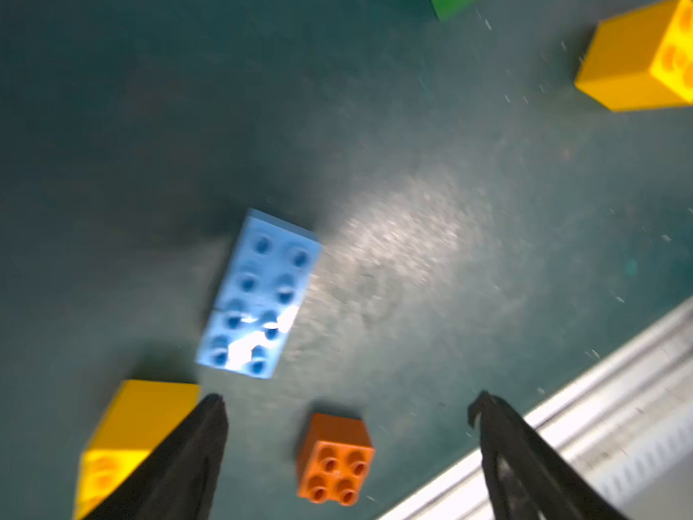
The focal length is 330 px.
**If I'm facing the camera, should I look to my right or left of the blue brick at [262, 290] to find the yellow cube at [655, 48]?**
Left

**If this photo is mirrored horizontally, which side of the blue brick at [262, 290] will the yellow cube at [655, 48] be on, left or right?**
Left

